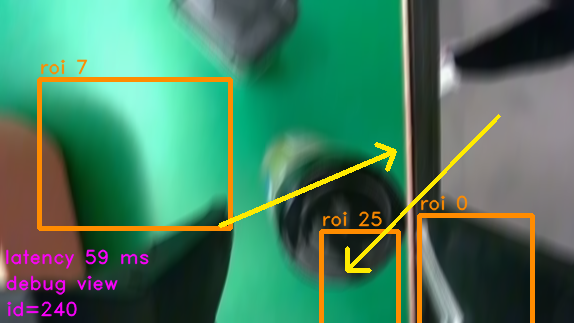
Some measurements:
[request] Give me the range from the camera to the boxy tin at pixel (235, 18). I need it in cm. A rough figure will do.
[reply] 11 centimetres
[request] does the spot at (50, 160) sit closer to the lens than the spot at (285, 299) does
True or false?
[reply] true
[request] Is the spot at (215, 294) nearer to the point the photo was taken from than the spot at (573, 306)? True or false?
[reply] false
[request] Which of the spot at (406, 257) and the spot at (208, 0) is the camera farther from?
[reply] the spot at (406, 257)
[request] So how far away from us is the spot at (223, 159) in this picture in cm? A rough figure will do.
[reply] 21 centimetres
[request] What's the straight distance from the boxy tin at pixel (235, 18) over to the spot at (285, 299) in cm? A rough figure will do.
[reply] 19 centimetres
